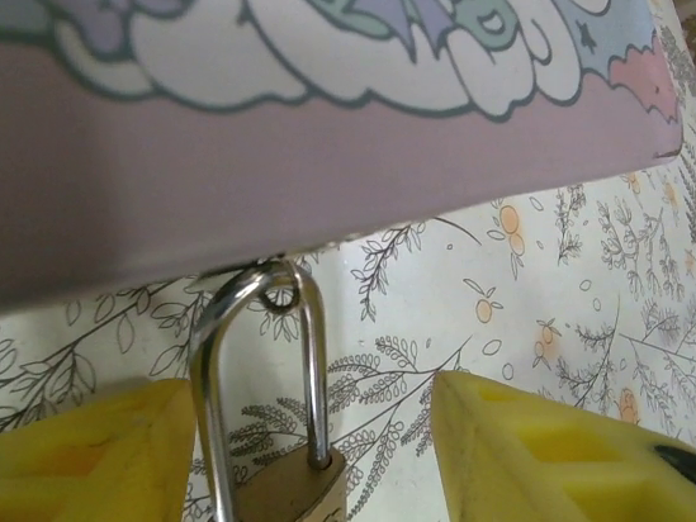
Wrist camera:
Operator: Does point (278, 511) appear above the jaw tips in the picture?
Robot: no
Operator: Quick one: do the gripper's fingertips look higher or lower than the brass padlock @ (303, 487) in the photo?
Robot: higher
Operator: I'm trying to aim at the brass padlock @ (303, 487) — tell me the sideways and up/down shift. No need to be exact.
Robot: left 0.00 meters, then down 0.02 meters
